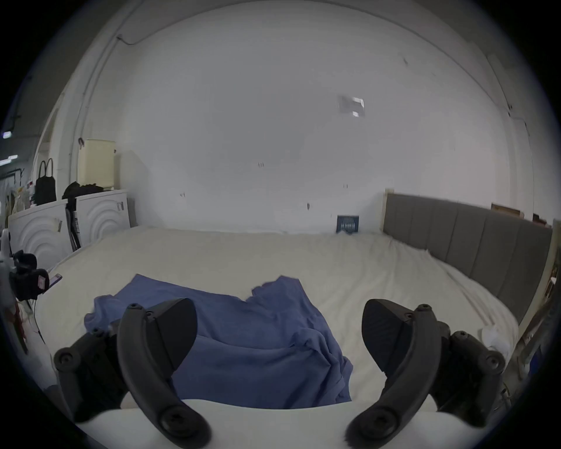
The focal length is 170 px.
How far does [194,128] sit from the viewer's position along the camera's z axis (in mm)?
1061

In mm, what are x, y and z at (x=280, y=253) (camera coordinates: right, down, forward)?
(0, 134, 756)

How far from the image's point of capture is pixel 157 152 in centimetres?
110.6

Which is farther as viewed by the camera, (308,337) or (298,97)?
(298,97)

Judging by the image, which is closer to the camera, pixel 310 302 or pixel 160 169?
pixel 310 302

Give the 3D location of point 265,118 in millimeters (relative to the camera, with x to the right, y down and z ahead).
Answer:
(-110, -767, 1043)

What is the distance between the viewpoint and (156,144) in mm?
1089

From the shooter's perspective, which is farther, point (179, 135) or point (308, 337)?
point (179, 135)

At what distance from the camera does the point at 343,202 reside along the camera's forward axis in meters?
1.167

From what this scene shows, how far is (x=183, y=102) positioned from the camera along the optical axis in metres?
1.001

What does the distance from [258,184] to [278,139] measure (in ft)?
1.160

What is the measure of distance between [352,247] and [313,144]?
75.0 centimetres

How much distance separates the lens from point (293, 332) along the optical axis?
0.308 metres

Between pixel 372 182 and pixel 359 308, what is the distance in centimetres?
104.3

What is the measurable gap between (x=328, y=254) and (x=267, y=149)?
824 mm

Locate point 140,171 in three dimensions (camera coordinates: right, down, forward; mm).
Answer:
(-1325, -504, 1145)

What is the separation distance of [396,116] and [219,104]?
57.46 inches

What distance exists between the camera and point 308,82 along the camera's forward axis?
95.8 cm

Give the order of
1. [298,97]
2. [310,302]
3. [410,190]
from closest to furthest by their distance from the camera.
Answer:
[310,302] → [298,97] → [410,190]

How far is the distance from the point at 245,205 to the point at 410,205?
1107mm

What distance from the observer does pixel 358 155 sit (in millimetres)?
1082

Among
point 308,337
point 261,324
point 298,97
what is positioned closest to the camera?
point 308,337

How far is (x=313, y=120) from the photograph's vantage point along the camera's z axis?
103.6 cm
